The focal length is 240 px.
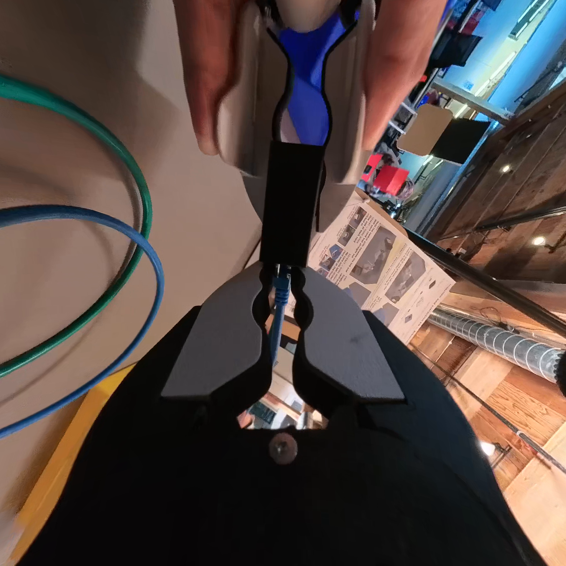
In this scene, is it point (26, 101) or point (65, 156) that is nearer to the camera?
point (26, 101)

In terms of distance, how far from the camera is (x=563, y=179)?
3735 millimetres

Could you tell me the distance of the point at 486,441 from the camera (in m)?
2.663

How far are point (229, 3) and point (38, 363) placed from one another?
249 mm

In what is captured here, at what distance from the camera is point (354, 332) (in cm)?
8.4

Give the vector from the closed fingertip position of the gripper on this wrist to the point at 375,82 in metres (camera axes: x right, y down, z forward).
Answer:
(0.033, -0.065, -0.059)

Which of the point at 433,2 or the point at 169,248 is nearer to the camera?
the point at 433,2

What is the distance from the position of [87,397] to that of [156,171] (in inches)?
9.85

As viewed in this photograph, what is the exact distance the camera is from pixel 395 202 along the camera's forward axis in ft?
9.321

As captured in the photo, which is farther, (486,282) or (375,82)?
(486,282)

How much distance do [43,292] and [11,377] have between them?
0.232ft

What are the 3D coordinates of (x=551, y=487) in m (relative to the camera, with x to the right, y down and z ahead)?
(1.989, 1.511, 1.758)

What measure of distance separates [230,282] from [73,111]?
10.8 centimetres

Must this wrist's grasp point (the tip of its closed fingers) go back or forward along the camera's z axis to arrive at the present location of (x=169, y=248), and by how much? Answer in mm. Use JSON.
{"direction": "forward", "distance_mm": 101}

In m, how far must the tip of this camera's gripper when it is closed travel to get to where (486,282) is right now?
0.986

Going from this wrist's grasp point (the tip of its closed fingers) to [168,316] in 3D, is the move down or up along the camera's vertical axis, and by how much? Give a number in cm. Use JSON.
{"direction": "down", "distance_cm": 5.5}

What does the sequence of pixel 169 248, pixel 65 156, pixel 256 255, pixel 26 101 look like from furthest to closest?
pixel 256 255
pixel 169 248
pixel 65 156
pixel 26 101

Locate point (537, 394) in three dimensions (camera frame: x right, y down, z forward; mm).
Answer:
(2646, 1157, 2468)

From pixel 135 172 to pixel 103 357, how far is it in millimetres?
201

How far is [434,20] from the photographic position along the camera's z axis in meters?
0.075

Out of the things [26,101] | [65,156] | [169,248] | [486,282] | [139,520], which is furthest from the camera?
[486,282]

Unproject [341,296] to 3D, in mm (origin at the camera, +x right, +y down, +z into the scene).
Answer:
(25, 6, 102)

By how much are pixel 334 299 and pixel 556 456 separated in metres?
2.940

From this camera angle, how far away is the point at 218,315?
91 mm

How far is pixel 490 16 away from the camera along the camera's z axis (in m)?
4.255

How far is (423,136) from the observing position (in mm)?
1660

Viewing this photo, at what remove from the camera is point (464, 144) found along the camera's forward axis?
155.3 cm
